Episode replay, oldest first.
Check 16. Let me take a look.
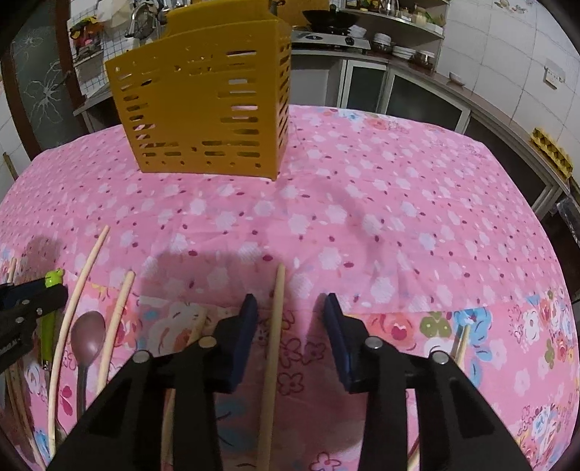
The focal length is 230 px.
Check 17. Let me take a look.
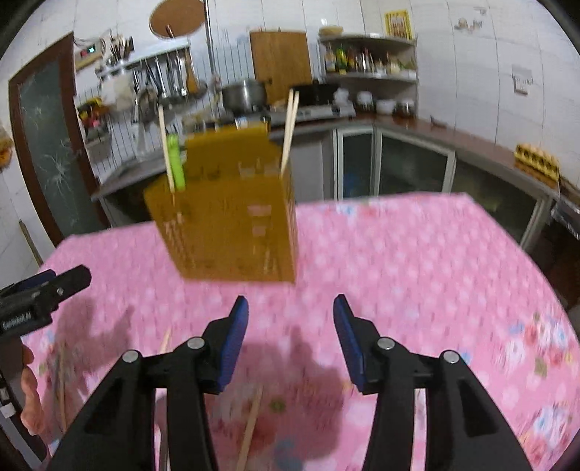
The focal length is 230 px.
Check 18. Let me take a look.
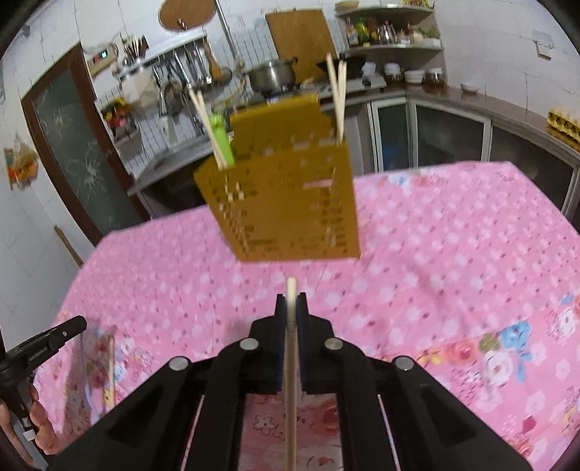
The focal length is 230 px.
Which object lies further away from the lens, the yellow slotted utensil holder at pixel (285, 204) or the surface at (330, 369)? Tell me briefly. The yellow slotted utensil holder at pixel (285, 204) is further.
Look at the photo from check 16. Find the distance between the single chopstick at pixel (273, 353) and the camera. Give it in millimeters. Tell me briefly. Estimated at 107 mm.
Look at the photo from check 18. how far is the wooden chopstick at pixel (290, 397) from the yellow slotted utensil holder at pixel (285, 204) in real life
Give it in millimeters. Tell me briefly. Roughly 164 mm in a straight line.
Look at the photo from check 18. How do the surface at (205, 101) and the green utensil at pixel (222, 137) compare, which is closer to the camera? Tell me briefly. Going with the green utensil at pixel (222, 137).
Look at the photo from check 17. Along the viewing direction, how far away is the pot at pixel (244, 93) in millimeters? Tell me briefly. Looks like 987 mm.
